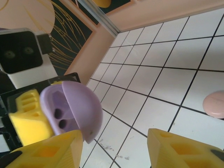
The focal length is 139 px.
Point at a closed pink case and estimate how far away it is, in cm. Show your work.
Position in the image: (214, 104)
Opposite edges: (213, 92), (213, 117)
Size in the image = 117 - 92 = 25 px
Actual size ≈ 4.7 cm
Depth = focal length * actual size / size in the image = 139 * 4.7 / 25 = 26.1 cm
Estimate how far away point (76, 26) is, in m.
0.718
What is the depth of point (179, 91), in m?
0.339
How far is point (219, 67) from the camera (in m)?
0.301
